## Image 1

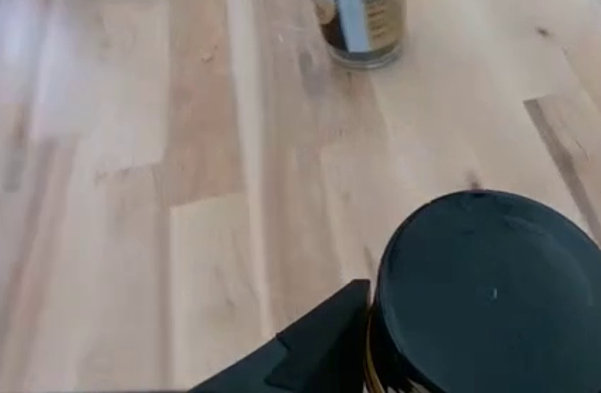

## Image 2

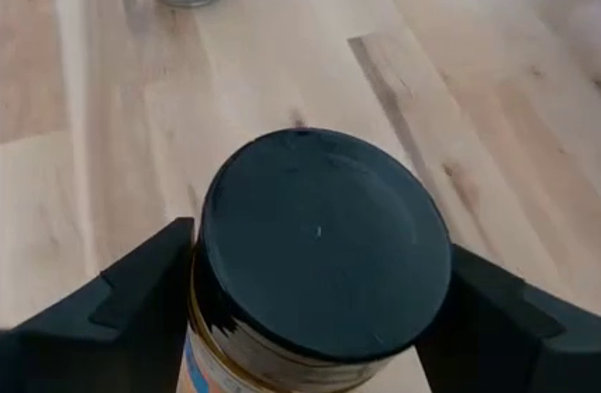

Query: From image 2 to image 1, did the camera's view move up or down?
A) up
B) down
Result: A
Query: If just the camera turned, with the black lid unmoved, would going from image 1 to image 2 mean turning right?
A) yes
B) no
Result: A
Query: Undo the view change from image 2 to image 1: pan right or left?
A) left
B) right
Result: B
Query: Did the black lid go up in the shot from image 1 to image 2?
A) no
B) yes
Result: B
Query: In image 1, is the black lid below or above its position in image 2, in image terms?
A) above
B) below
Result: B
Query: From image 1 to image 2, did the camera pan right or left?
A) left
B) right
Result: B
